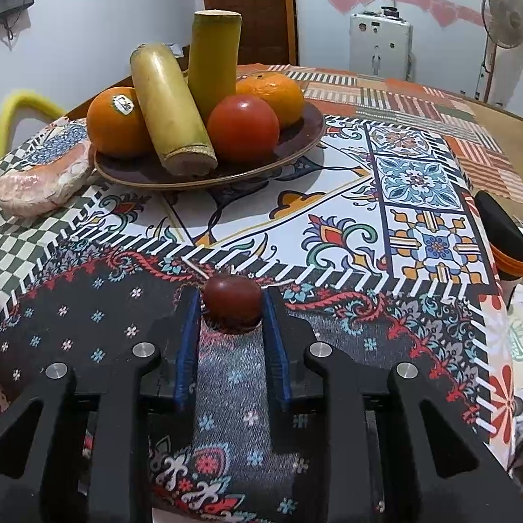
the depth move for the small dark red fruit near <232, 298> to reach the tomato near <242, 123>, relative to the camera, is farther
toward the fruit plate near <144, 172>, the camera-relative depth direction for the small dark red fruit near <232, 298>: farther
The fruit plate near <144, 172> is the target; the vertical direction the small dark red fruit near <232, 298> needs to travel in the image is up.
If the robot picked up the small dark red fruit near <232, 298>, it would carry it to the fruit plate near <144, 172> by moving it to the left in the frame.
